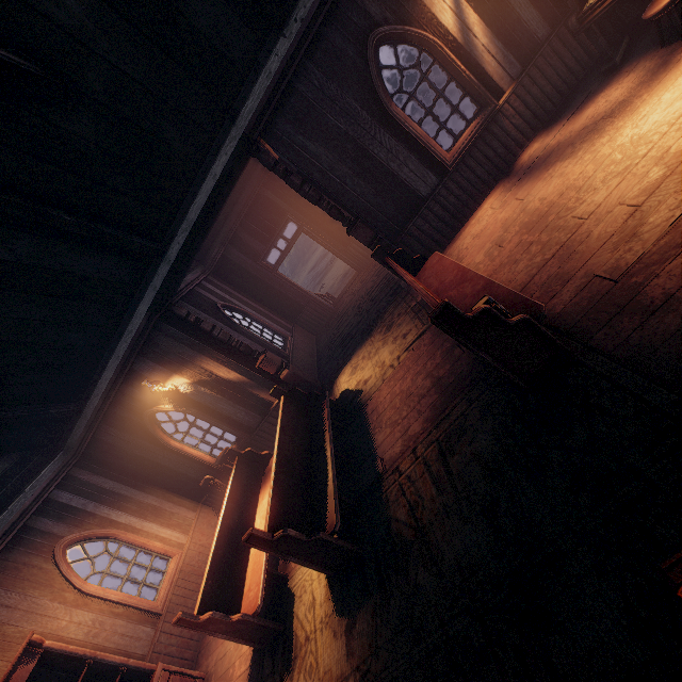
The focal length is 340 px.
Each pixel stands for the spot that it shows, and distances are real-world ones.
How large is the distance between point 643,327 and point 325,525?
3659 mm

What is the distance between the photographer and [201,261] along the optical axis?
33.0 ft

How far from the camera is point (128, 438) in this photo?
7.66 metres

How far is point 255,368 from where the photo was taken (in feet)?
24.3

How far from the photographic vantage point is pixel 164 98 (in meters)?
4.76

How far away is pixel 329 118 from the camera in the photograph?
5.52m

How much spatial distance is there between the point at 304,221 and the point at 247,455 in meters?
6.57

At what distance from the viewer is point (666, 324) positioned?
255cm

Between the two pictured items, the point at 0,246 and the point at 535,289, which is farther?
the point at 0,246

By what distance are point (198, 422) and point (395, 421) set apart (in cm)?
2974

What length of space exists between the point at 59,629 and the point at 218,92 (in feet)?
28.7

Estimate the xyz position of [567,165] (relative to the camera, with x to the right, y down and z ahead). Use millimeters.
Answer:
(3076, -2382, 4633)

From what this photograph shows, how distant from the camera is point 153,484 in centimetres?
826

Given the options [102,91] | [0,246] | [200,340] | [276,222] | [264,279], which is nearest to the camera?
[102,91]

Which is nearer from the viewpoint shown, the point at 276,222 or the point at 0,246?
the point at 0,246

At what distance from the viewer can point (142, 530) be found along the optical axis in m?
7.31

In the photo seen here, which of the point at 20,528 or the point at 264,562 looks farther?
the point at 20,528

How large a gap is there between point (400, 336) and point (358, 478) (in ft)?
8.24

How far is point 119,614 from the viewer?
602cm

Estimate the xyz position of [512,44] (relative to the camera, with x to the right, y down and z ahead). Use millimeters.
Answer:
(2668, -4630, 5320)

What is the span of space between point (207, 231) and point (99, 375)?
3.78 meters

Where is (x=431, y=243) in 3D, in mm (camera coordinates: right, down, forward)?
(1698, -1838, 6430)

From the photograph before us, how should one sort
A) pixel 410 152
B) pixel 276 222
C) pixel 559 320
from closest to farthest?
pixel 559 320 → pixel 410 152 → pixel 276 222
